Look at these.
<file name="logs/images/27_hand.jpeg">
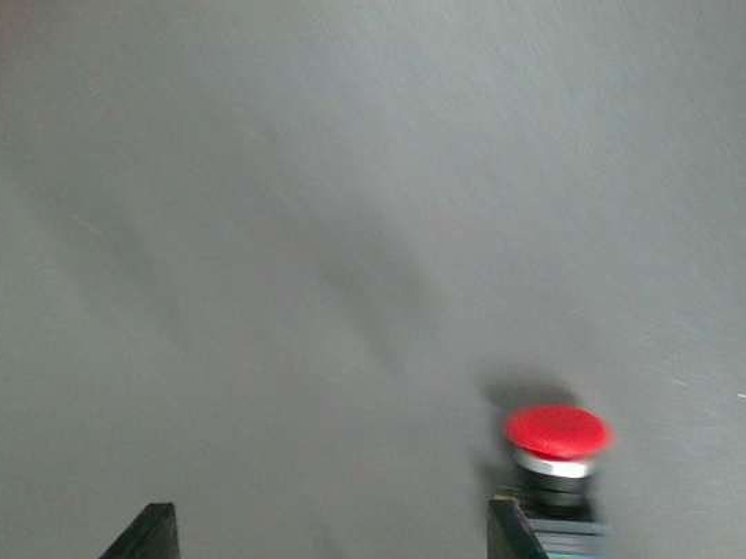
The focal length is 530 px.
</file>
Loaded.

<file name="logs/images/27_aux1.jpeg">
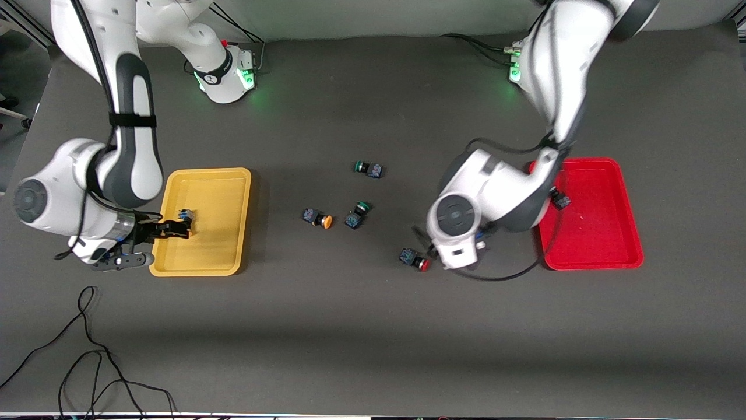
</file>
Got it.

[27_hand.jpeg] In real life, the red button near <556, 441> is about 0.042 meters long.
